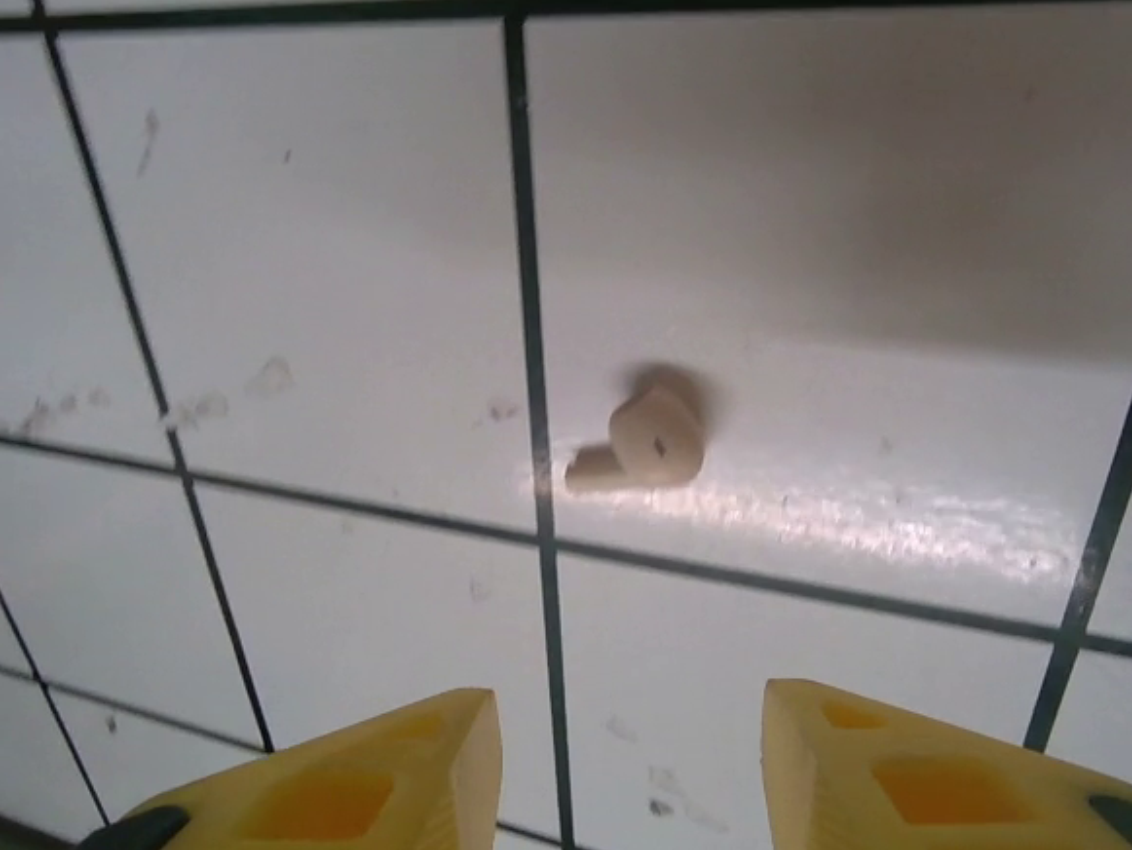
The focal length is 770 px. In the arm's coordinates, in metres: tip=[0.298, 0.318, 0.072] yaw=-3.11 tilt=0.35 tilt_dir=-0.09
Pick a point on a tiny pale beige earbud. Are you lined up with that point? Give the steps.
Tiny pale beige earbud: pixel (653, 451)
Where the gripper would land: (734, 499)
Offset right in the image ≈ -0.015 m
Offset up in the image ≈ 0.009 m
Image right, in the arm's axes = (cos(yaw), sin(yaw)) = (cos(-3.11), sin(-3.11)) = (-1.000, -0.032)
Image up, in the arm's axes = (-sin(yaw), cos(yaw)) = (0.032, -1.000)
Move = offset right × image right + offset up × image up = -0.015 × (-1.000, -0.032) + 0.009 × (0.032, -1.000) = (0.015, -0.009) m
Target = tip + move = (0.298, 0.318) + (0.015, -0.009) = (0.313, 0.309) m
Length of the move = √(0.015² + (-0.009)²) = 0.017 m
Lined up (within 0.02 m)? 0.017 < 0.02, so yes
